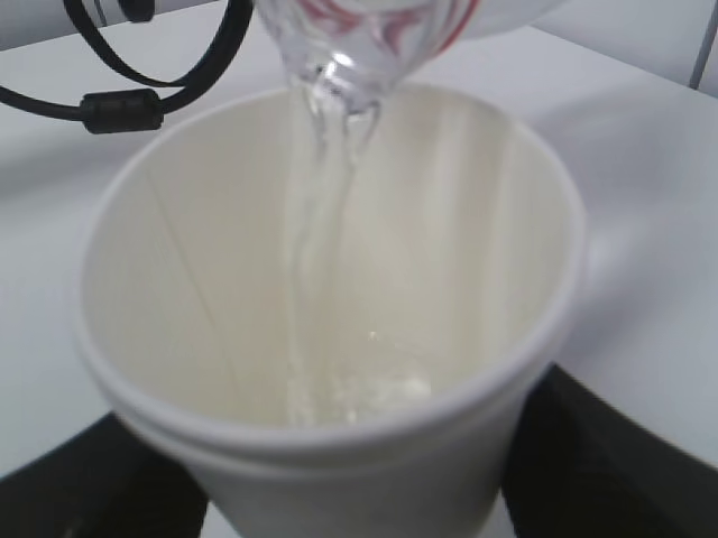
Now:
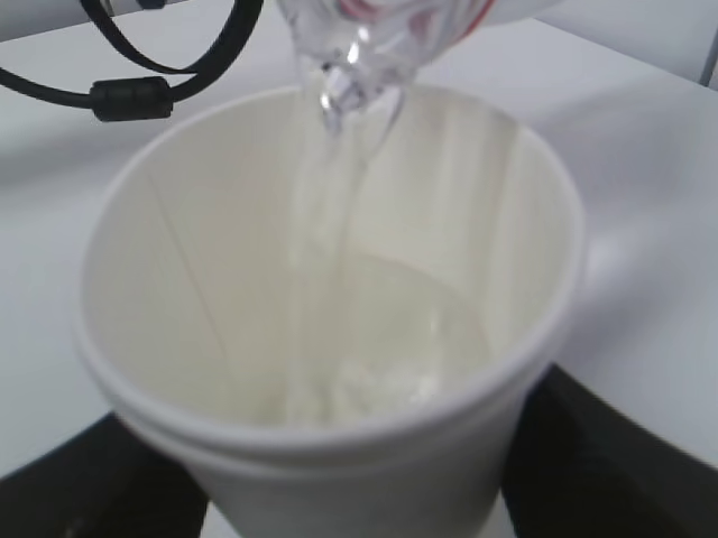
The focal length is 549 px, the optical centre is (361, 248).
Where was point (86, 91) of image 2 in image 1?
[77, 104]
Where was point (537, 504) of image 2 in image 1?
on the gripper
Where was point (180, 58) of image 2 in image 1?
[168, 72]
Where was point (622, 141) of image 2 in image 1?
[616, 145]
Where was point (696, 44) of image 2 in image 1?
[685, 48]
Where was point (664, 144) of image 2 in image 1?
[658, 146]
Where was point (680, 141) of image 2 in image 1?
[673, 144]
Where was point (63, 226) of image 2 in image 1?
[55, 240]
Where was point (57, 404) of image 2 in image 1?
[53, 421]
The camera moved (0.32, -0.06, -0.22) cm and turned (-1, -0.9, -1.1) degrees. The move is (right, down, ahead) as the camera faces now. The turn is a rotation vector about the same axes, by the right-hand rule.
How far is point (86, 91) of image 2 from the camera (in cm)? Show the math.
Same point in image 1: (77, 104)
Lens distortion: small
Corrected for the turn = (77, 104) rotated by (1, 0.9, 1.1) degrees = (89, 90)
Parallax in x = 89 − 86 = 3 px, too small to triangulate
Depth ≈ 44.0 cm
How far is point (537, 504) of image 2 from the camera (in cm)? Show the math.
Same point in image 1: it moves with the camera, so can't triangulate
Depth ≈ 9.0 cm
